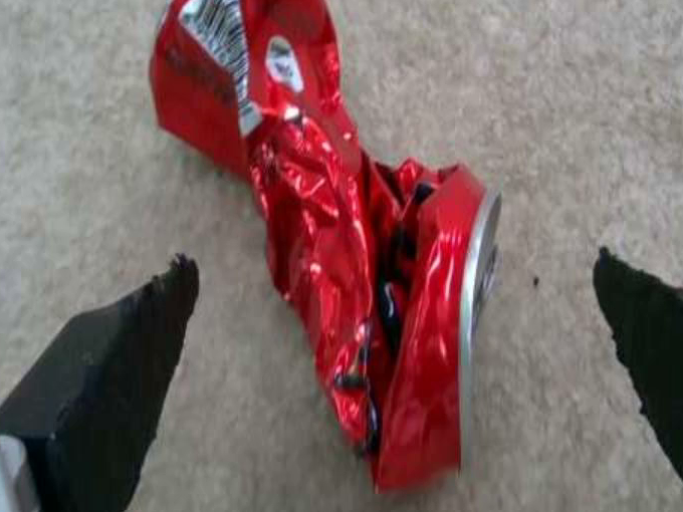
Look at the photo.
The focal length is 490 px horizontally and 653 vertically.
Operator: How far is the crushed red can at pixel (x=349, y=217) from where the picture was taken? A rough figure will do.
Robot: 12 cm.
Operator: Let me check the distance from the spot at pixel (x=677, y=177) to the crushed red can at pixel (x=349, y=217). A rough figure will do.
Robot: 12 cm.
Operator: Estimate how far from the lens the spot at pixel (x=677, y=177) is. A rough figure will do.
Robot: 17 cm.
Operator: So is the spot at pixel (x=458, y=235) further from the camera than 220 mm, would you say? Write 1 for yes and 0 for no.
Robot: 0
